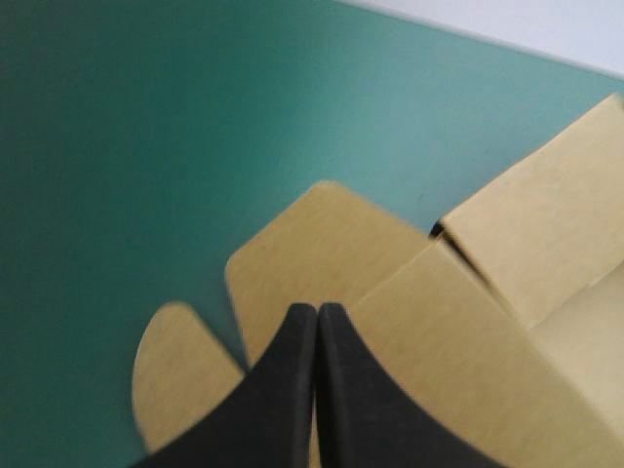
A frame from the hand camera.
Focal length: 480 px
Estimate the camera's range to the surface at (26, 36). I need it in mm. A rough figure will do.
522 millimeters
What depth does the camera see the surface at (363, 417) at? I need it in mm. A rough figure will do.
72 millimeters
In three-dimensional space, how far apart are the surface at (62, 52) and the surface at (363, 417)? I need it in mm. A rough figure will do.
555 millimeters
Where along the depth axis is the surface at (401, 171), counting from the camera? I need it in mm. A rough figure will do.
467 millimeters
